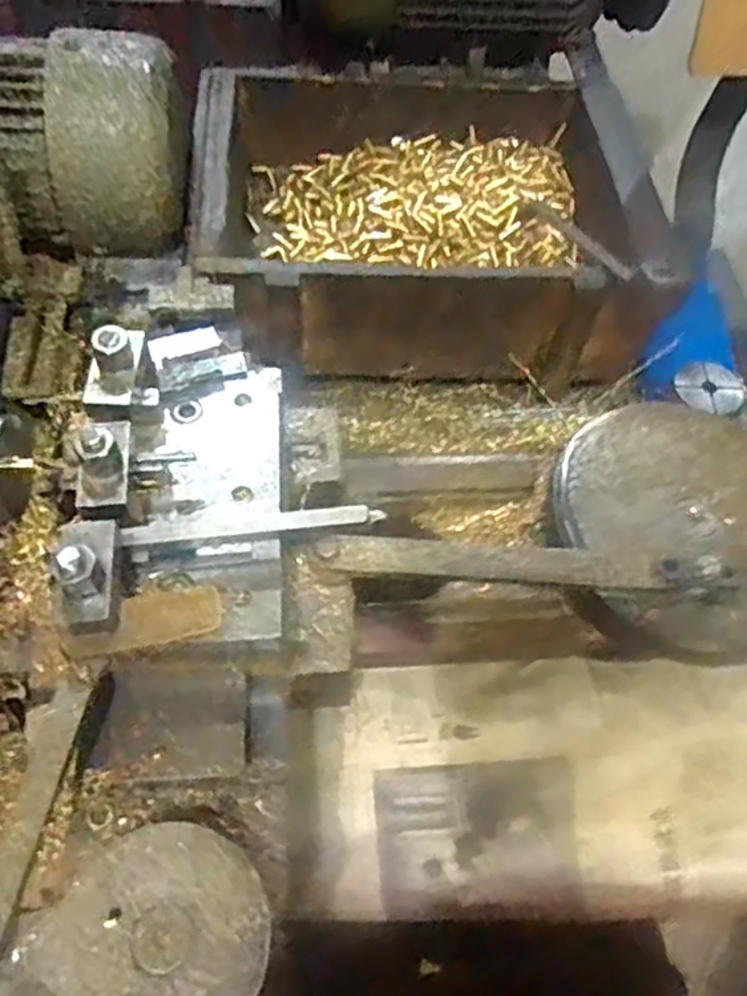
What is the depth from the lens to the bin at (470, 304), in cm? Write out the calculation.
Opposite edges: (193, 257), (684, 279)
True size parallel to the image plane ≈ 48.2 cm
Size in the image = √((684 − 193)² + (279 − 257)²) = 491 px
Focal length ≈ 800 px
Depth = focal length × true size / size in the image = 800 × 48.2 / 491 = 78.5 cm
